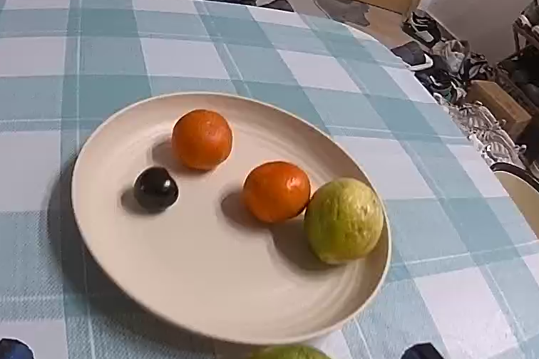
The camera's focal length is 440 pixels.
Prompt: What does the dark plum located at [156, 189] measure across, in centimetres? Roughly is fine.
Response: 3 cm.

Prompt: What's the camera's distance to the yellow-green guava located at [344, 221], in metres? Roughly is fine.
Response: 0.28 m.

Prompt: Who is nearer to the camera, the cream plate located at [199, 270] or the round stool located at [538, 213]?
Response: The cream plate.

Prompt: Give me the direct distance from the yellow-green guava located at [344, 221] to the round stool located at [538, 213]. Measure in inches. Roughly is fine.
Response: 36 in.

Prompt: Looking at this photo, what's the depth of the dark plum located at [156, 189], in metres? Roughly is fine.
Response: 0.29 m.

